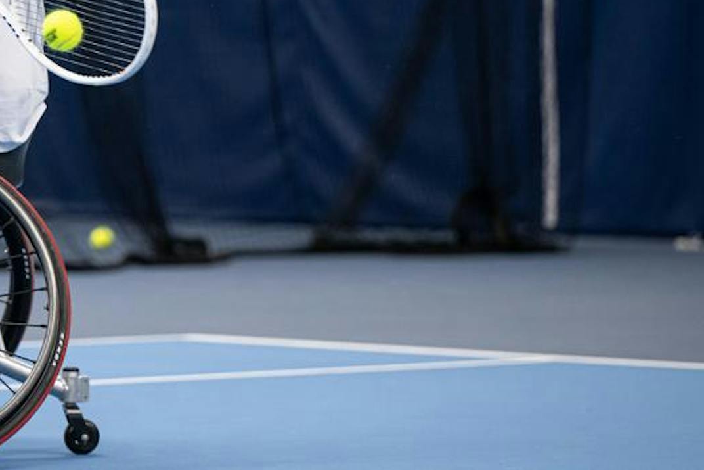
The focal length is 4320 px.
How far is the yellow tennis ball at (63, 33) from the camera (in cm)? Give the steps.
Opposite edges: (63, 9), (63, 52)
Physical span: about 7.1 cm
Span in pixels = 52 - 9 = 43 px
Depth = focal length * physical span / span in pixels = 4320 * 7.1 / 43 = 713.3 cm
